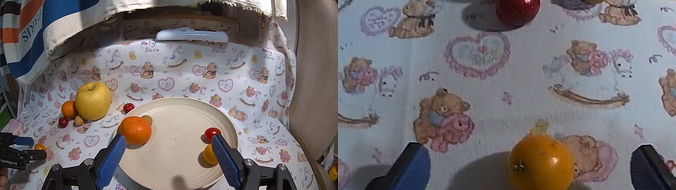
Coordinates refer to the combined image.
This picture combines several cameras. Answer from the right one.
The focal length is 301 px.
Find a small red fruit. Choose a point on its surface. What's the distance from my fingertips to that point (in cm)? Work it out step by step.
Where the fingertips would meet: at (527, 144), depth: about 13.1 cm
Small red fruit: at (517, 4), depth: about 16.6 cm
Ahead = object depth - fingertip depth = 16.6 - 13.1 = 3.5 cm
Right of the fingertips: about -0.6 cm
Down from the fingertips: about -6.9 cm
Straight-line distance = sqrt(ahead^2 + right^2 + down^2) = sqrt(3.5^2 + (-0.6)^2 + (-6.9)^2) = 7.8 cm
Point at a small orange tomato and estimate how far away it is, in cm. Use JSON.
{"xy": [539, 167], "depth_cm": 10.9}
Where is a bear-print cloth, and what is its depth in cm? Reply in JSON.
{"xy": [480, 82], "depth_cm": 15.6}
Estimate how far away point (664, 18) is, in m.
0.192
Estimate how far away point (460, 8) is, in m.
0.184
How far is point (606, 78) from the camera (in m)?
0.162
